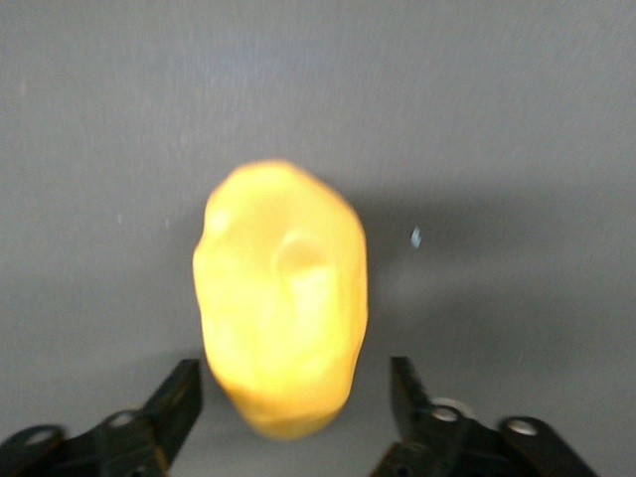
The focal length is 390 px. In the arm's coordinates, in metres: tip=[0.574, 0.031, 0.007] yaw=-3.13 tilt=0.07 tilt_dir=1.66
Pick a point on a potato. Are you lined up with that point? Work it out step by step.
Potato: pixel (280, 299)
Going straight down, the gripper lands at: (296, 388)
Gap right in the image ~ 0.000 m
Gap up in the image ~ 0.052 m
Image right, in the arm's axes = (cos(yaw), sin(yaw)) = (cos(-3.13), sin(-3.13)) = (-1.000, -0.012)
Image up, in the arm's axes = (-sin(yaw), cos(yaw)) = (0.012, -1.000)
Move = gap right * image right + gap up * image up = 0.000 * (-1.000, -0.012) + 0.052 * (0.012, -1.000) = (0.001, -0.052) m
Target = tip + move = (0.574, 0.031) + (0.001, -0.052) = (0.575, -0.021) m
Distance to move = sqrt(0.001**2 + (-0.052)**2) = 0.052 m
Lined up (within 0.02 m)? 0.052 >= 0.02, so no
